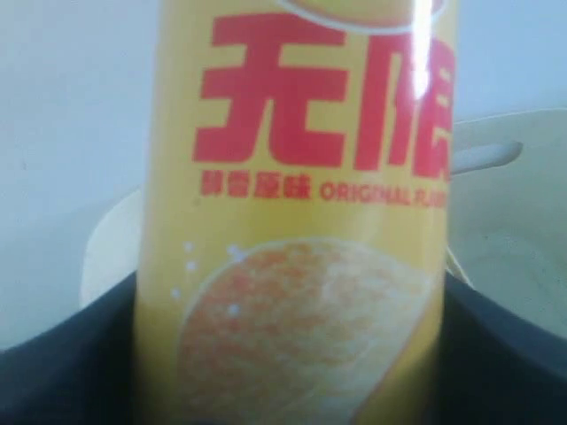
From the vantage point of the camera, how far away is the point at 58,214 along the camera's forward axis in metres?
0.27

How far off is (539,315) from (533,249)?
0.202ft

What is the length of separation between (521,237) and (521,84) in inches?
5.84

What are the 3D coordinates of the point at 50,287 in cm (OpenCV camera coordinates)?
(-16.1, 6.6, 30.8)

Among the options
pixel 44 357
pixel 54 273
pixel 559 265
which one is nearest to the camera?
pixel 44 357

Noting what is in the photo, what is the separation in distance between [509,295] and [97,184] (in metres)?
0.32

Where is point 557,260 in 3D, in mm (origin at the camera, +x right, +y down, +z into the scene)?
(235, 58, 375)

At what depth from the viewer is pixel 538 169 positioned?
0.34 metres

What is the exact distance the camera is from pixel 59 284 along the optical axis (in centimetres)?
30.8

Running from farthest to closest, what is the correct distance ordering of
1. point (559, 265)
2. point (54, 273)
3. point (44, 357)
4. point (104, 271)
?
point (559, 265) → point (54, 273) → point (104, 271) → point (44, 357)

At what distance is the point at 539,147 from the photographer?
0.33 m

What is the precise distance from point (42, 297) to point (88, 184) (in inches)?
4.38

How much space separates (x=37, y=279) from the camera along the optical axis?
29.9 cm

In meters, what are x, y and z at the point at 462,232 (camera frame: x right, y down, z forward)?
(0.158, 0.035, 0.384)

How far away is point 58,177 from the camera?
0.25 m

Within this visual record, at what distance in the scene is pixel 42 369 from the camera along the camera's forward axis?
70 mm

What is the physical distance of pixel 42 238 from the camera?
0.28m

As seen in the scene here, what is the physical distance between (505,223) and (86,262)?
0.33 metres

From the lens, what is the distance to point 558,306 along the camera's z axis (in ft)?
1.15

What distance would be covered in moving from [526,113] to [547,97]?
19mm

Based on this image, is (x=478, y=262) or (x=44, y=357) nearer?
(x=44, y=357)

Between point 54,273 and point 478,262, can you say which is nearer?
point 54,273
